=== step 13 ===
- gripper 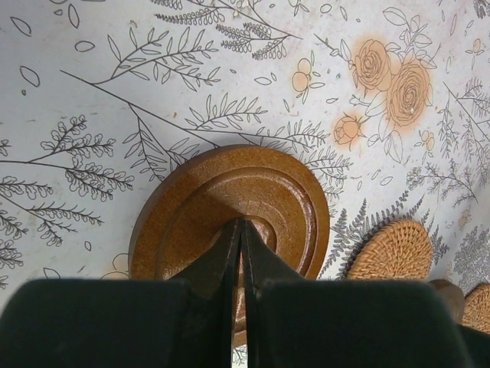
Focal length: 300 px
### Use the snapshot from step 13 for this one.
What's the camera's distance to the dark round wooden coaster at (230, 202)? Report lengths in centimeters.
13.8 centimetres

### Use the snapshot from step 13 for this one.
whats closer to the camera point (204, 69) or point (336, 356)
Point (336, 356)

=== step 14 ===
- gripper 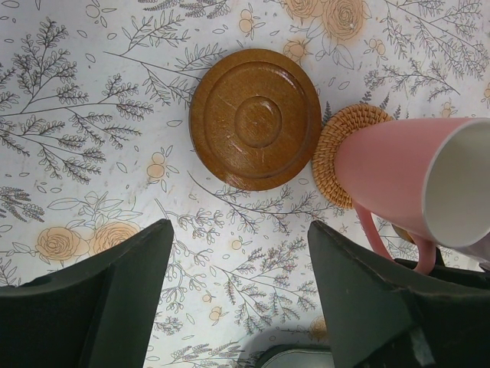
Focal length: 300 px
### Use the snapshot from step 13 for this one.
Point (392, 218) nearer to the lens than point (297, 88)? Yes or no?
No

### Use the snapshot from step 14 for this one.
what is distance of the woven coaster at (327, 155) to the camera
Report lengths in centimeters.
26.3 centimetres

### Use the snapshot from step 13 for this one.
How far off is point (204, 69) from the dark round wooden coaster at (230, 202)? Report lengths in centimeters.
5.9 centimetres

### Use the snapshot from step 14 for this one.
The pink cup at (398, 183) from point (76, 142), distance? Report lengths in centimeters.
21.7 centimetres

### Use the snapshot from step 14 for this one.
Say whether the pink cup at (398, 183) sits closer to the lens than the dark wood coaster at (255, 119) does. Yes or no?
Yes

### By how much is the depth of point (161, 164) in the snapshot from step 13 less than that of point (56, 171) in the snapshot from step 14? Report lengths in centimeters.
7.8 centimetres

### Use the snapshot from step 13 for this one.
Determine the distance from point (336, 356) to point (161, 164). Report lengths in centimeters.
11.2 centimetres

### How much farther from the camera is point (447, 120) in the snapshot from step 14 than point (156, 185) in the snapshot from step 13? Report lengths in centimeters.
5.1 centimetres

